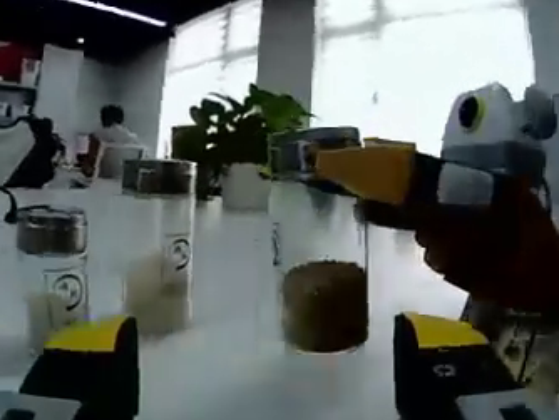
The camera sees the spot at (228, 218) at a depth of 3 feet.
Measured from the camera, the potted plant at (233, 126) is 3 feet away.
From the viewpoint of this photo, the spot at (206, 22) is 12 feet away.
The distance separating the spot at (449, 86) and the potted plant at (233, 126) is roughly 6 feet.
